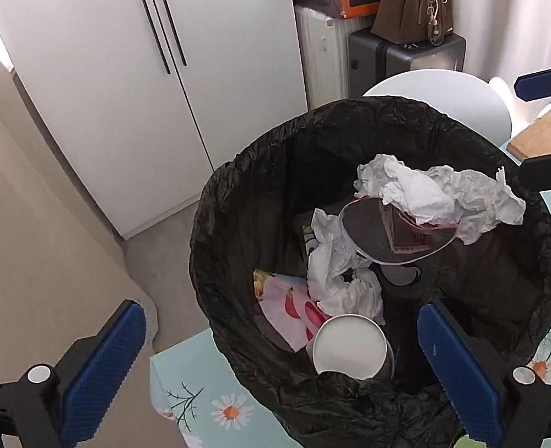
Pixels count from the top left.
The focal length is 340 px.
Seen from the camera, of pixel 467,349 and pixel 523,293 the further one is pixel 523,293.
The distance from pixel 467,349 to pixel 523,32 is 46.2 inches.
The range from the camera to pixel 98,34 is 32.4 inches.
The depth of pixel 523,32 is 28.9 inches.
